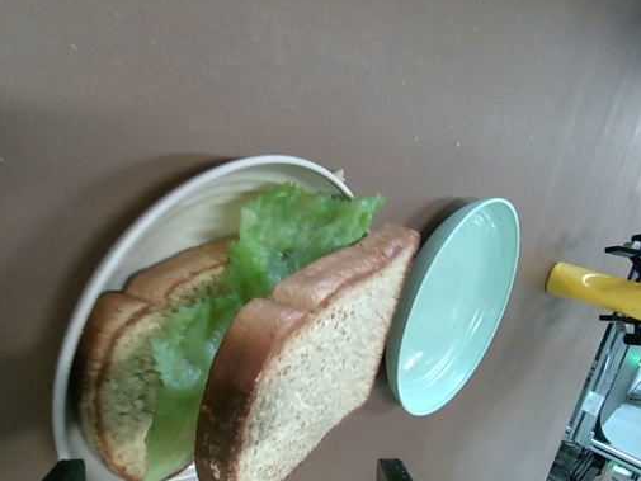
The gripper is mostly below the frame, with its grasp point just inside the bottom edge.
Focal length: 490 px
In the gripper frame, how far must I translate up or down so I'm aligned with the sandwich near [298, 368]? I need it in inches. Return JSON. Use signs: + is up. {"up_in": 1.1}
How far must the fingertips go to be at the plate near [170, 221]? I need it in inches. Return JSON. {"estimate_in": 3.9}
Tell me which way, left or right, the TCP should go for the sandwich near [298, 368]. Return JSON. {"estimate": "right"}
